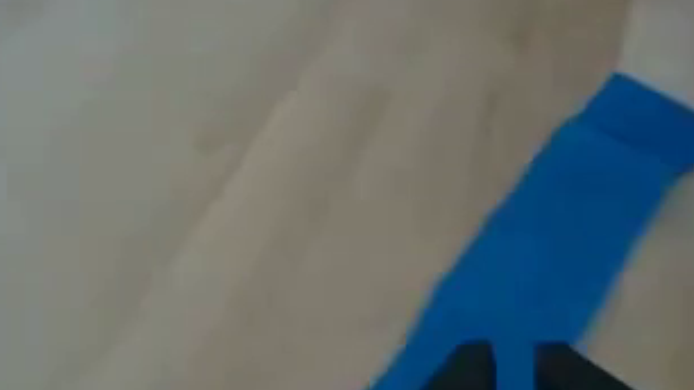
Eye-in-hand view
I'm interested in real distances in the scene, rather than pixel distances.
The estimated distance from the spot at pixel (66, 107) to the spot at pixel (543, 3) is 8.9 in.
The spot at pixel (162, 96) sits 12.6 in from the camera.
Measured from the camera, the spot at pixel (221, 141) is 11.9 in away.
The spot at pixel (66, 107) has a depth from the camera of 12.5 in.
The distance from the camera to the spot at pixel (1, 232) is 10.7 in.
Looking through the camera, the spot at pixel (409, 69) is about 13.1 in away.
Along the camera's viewing axis, the spot at pixel (48, 173) is 11.5 in out.
Measured in 3D, the distance from the spot at pixel (48, 173) to the spot at pixel (1, 232) is 1.2 in.
